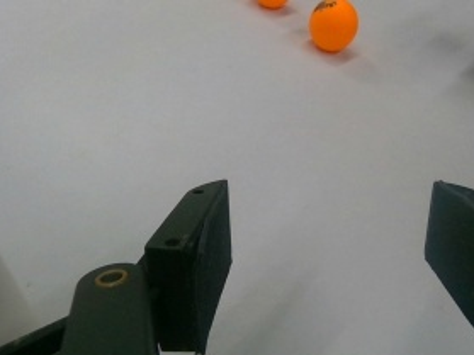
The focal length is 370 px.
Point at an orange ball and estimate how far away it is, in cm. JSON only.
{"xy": [333, 19], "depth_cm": 28.5}
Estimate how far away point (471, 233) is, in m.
0.085
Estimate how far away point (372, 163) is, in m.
0.231
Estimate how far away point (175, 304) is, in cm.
7.4
